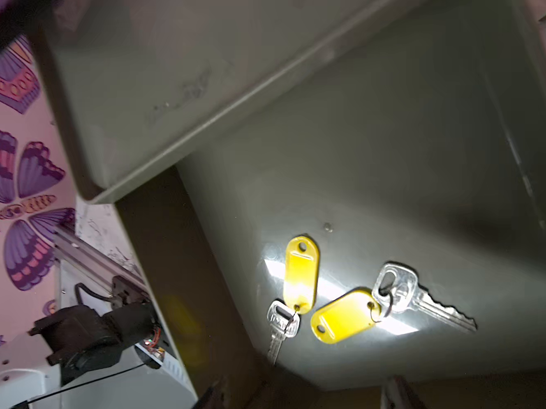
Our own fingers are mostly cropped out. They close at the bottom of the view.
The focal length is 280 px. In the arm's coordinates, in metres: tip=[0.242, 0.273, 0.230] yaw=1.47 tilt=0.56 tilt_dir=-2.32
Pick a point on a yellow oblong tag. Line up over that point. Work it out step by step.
Yellow oblong tag: at (345, 317)
Spot straight below the gripper: (367, 310)
Gap right in the image ≈ -0.013 m
Gap up in the image ≈ -0.006 m
Image right, in the arm's axes = (cos(yaw), sin(yaw)) = (cos(1.47), sin(1.47)) = (0.101, 0.995)
Image up, in the arm's axes = (-sin(yaw), cos(yaw)) = (-0.995, 0.101)
Move = gap right · image right + gap up · image up = -0.013 · (0.101, 0.995) + (-0.006) · (-0.995, 0.101) = (0.005, -0.014) m
New position = tip + move = (0.242, 0.273) + (0.005, -0.014) = (0.247, 0.259) m
Length of the move = √(0.005² + (-0.014)²) = 0.015 m
Lined up to begin with (within 0.02 m)? 0.015 < 0.02, so yes
